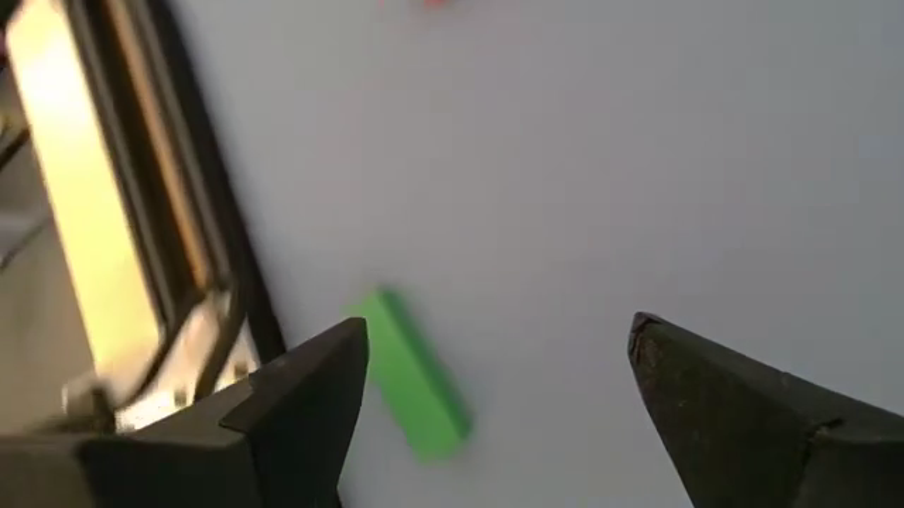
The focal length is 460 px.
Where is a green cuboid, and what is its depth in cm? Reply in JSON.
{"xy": [410, 373], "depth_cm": 19.9}
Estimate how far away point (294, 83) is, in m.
0.222
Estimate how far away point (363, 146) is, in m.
0.209
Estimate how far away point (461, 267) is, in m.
0.193
